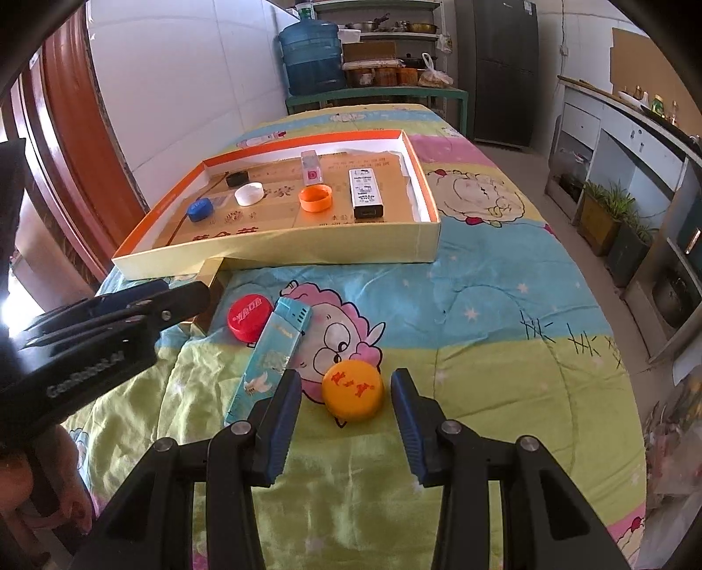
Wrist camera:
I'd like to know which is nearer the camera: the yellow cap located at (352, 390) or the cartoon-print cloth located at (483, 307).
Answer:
It's the yellow cap.
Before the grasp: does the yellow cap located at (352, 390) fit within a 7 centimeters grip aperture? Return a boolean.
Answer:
true
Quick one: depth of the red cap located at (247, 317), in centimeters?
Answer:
Maybe 15.3 centimeters.
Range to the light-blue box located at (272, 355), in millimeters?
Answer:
The light-blue box located at (272, 355) sits about 137 millimeters away.
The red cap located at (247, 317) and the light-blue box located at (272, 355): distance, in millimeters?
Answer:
About 33 millimeters apart.
